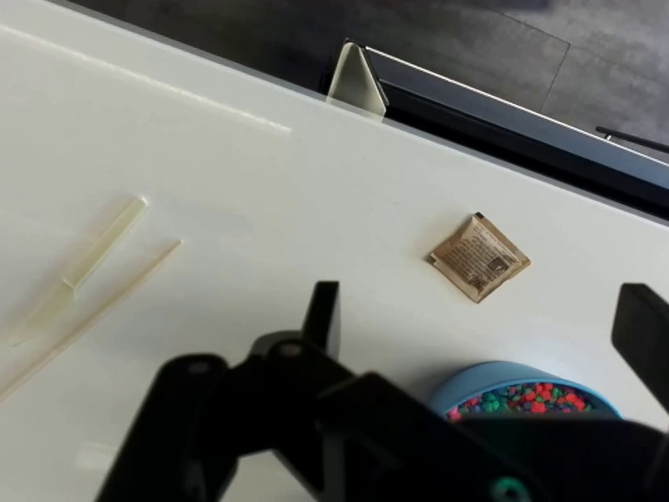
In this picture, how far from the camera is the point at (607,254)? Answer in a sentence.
The depth at the point at (607,254) is 36.7 centimeters.

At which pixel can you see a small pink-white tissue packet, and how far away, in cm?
I can't see the small pink-white tissue packet here.

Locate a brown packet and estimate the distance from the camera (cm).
(479,257), 36.2 centimeters

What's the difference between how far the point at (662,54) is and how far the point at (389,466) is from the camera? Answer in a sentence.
The front-to-back separation from the point at (389,466) back to the point at (662,54) is 104.2 centimeters.

